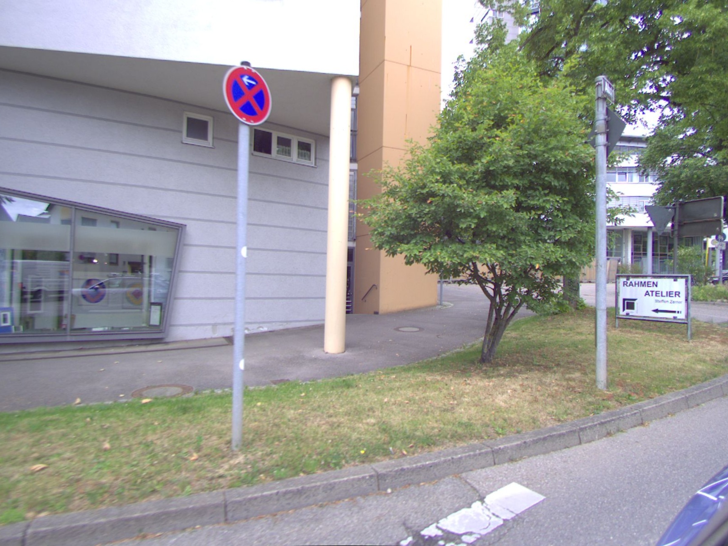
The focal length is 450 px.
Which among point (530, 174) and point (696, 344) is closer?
point (530, 174)

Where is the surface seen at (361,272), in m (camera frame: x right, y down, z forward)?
(-0.08, -0.03, 15.78)

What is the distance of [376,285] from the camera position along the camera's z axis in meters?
14.7

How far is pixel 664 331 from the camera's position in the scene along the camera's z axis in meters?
8.50

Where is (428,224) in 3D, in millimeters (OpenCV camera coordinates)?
(971, -698, 6824)

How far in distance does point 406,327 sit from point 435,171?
5.99m

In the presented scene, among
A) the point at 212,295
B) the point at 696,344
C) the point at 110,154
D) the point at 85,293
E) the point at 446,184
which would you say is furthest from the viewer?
the point at 85,293

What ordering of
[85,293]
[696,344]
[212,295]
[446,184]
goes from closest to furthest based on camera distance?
[446,184]
[696,344]
[212,295]
[85,293]

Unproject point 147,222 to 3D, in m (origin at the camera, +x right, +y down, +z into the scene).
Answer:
(-4.68, -1.05, 9.57)

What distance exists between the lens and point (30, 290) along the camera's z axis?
35.2 feet

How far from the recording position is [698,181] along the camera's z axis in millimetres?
19433

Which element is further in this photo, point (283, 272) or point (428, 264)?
point (283, 272)

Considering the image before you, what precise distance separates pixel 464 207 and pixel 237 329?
7.16 metres

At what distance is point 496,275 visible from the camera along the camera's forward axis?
6012mm

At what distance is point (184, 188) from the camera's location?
9.98 metres

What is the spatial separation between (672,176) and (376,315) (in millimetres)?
15579

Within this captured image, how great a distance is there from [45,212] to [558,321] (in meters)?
10.9

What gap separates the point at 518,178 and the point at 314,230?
717cm

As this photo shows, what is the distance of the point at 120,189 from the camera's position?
934 cm

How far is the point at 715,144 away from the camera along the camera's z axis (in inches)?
853

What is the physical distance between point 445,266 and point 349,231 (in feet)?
10.8

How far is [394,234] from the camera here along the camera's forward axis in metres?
6.47
